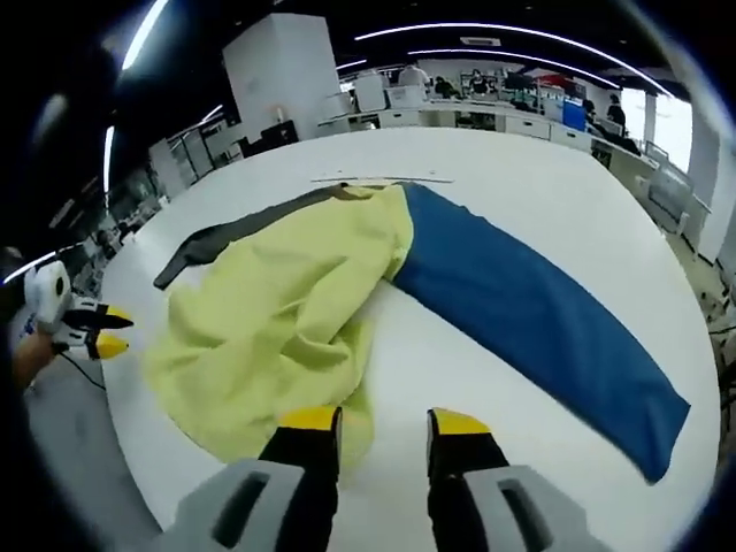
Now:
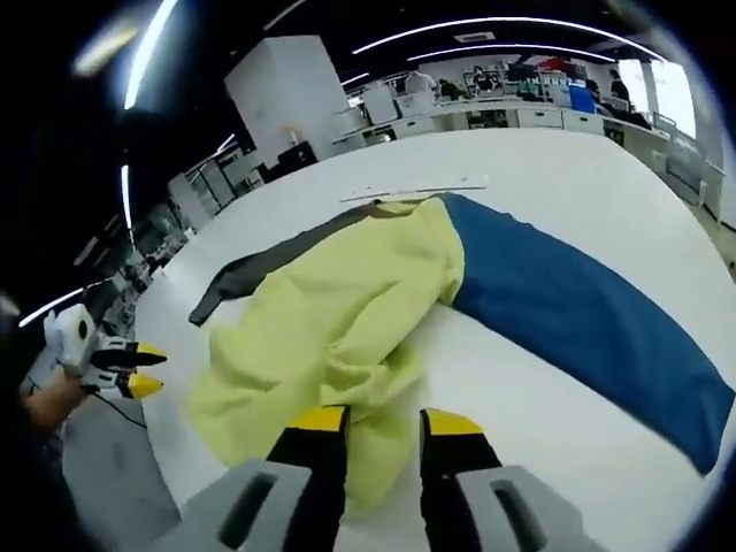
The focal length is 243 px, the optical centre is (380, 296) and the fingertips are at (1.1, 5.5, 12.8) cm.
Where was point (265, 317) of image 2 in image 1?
[224, 283]
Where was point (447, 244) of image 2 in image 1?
[399, 227]
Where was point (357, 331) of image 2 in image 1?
[310, 302]
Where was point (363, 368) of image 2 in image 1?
[316, 337]
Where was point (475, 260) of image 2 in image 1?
[422, 244]
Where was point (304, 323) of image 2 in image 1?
[260, 291]
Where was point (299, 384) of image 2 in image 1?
[253, 348]
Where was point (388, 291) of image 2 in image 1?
[339, 266]
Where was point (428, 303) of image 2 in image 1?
[374, 279]
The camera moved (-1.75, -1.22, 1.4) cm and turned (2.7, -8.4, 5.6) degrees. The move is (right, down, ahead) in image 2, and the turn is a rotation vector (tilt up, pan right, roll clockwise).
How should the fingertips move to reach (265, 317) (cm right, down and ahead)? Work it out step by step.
Match in image 1: (224, 283)
Lens distortion: too large to triangulate
Depth by eye: about 25.1 cm
Right of the camera: about -13.0 cm
Down from the camera: about 2.4 cm
Offset = (right, down, depth) - fingertips = (-13.0, 2.4, 25.1) - (1.1, 5.5, 12.8) = (-14.1, -3.1, 12.3) cm
Between the fingers? no
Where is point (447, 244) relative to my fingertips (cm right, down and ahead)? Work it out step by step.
Match in image 1: (399, 227)
Lens distortion: too large to triangulate
Depth by eye: about 23.3 cm
Right of the camera: about 6.8 cm
Down from the camera: about -5.2 cm
Offset = (right, down, depth) - fingertips = (6.8, -5.2, 23.3) - (1.1, 5.5, 12.8) = (5.7, -10.7, 10.5) cm
Between the fingers? no
